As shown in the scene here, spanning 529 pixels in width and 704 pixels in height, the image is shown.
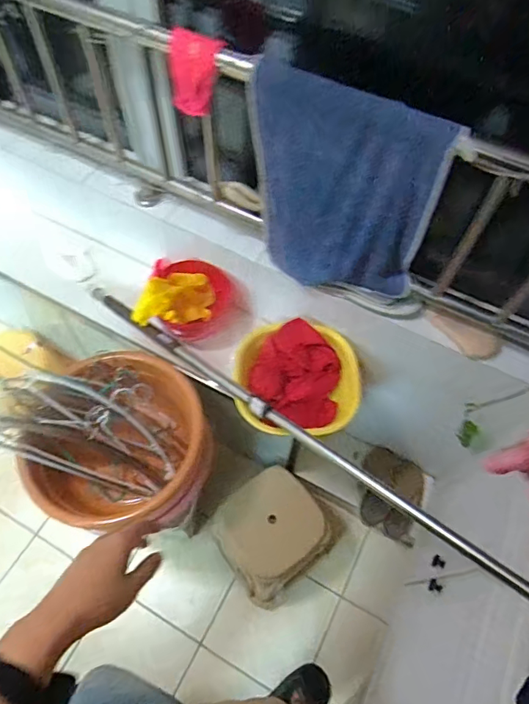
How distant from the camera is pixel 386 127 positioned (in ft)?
2.207

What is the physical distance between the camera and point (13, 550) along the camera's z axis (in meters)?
1.480

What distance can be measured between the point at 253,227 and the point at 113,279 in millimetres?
507

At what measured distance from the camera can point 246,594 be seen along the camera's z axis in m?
1.364

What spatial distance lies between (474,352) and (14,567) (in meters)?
1.385

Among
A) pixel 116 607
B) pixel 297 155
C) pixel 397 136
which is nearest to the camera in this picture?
pixel 116 607

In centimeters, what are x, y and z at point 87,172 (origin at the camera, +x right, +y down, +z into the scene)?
(-43.4, -44.0, 115.8)

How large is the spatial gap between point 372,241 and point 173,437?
649mm

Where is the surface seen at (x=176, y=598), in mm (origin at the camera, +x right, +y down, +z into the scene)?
(-247, 697, 1335)

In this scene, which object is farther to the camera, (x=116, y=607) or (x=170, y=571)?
(x=170, y=571)

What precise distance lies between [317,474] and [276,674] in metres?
0.543

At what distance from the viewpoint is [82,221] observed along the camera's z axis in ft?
4.147

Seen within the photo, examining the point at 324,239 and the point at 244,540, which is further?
the point at 244,540

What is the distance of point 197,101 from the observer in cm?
80.2

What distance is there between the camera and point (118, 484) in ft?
3.502

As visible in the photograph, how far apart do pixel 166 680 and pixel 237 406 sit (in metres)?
0.815

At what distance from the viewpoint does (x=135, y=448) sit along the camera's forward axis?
1.051 m

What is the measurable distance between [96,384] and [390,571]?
970 mm

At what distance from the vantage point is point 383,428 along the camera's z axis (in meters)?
1.362

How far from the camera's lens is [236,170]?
1.076 meters

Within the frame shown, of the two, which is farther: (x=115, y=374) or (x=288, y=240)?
(x=115, y=374)

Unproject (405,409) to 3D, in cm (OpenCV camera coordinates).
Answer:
(37.0, 15.2, 124.5)

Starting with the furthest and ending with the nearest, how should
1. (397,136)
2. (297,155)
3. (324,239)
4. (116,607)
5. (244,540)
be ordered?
1. (244,540)
2. (324,239)
3. (297,155)
4. (397,136)
5. (116,607)
